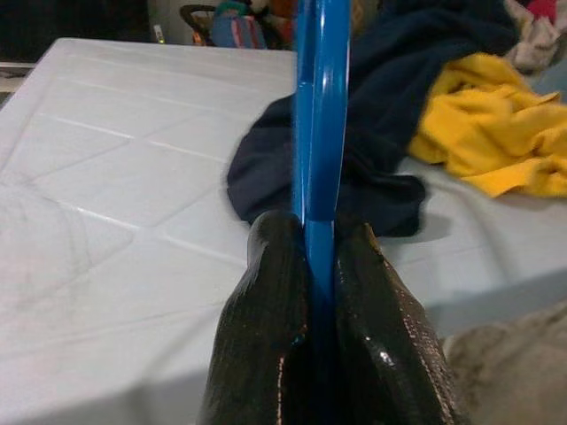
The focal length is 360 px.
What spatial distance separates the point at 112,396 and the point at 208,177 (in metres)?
0.19

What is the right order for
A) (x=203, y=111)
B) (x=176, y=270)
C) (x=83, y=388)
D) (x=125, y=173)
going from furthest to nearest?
(x=203, y=111), (x=125, y=173), (x=176, y=270), (x=83, y=388)

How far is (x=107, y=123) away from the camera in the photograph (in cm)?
37.6

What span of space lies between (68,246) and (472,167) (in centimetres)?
29.9

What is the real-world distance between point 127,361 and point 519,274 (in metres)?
0.24

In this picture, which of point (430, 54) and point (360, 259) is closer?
point (360, 259)

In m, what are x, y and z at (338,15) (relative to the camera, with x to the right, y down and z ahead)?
(0.011, -0.042, 0.076)

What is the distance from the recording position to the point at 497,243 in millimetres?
267

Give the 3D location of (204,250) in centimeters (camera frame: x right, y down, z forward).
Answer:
(-5.2, 2.3, 22.2)

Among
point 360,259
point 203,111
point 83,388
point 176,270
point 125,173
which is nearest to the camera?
point 360,259

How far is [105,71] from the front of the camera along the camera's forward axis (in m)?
0.56

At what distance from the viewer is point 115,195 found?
263 millimetres

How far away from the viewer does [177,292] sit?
7.51 inches

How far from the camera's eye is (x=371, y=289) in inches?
2.56

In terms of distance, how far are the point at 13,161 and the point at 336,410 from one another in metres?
0.33

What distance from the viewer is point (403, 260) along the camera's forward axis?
0.773 ft

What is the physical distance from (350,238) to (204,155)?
0.923 feet

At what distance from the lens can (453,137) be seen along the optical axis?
0.30 m

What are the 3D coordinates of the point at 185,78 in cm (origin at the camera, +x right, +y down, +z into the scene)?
(-16.4, -21.6, 57.0)

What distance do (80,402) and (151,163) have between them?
0.696 feet

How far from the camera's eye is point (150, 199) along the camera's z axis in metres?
0.26

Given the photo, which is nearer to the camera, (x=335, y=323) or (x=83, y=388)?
(x=335, y=323)

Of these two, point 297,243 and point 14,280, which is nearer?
point 297,243
